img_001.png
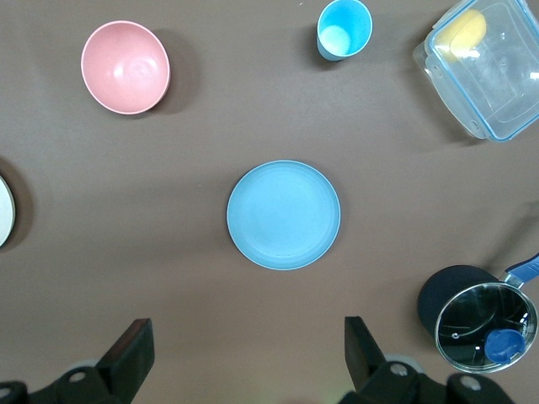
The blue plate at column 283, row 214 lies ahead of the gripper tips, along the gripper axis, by 43 centimeters.
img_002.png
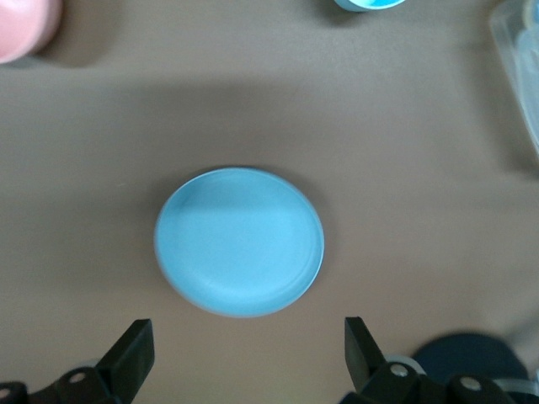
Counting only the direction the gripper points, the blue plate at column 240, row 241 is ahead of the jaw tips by 24 centimeters.
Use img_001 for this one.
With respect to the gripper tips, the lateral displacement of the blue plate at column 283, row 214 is 4 centimeters to the right.
